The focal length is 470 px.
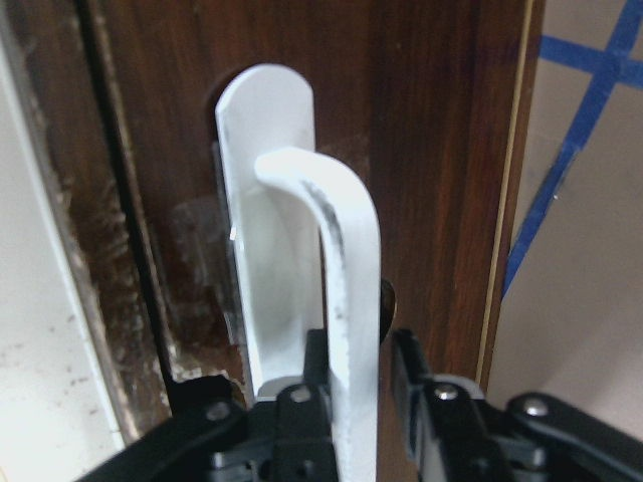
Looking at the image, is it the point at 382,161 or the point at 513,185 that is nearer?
the point at 382,161

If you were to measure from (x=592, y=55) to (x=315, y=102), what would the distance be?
0.445ft

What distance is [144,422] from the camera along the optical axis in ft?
0.417

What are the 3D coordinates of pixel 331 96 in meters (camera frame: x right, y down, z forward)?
(0.001, -0.042, 0.138)

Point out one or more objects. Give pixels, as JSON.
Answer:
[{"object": "handle", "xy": [300, 200]}]

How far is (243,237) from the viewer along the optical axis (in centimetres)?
12.2

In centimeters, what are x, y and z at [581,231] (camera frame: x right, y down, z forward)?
(12.0, -0.4, 22.4)

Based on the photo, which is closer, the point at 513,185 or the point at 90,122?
the point at 90,122

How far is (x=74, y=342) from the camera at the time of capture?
0.377 ft

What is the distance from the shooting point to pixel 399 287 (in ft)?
0.644

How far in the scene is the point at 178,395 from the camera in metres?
0.135

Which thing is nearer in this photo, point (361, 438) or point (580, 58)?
point (361, 438)

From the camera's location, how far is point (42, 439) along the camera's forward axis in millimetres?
117

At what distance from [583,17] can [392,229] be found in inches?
4.77

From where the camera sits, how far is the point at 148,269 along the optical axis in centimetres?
11.4

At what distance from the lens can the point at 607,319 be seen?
0.751ft

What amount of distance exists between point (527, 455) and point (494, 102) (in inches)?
5.88
